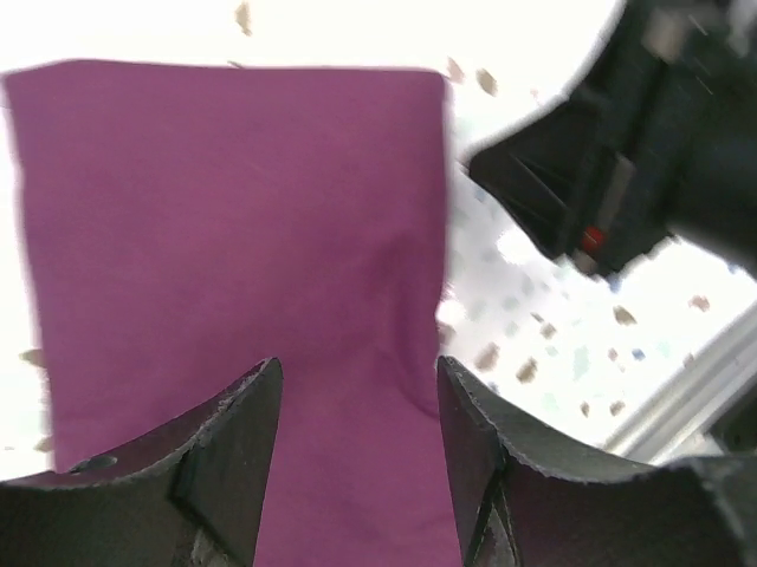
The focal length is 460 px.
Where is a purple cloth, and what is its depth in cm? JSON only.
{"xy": [225, 219], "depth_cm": 22.0}
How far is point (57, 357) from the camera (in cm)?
20.8
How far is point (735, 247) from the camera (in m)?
0.14
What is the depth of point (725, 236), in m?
0.14
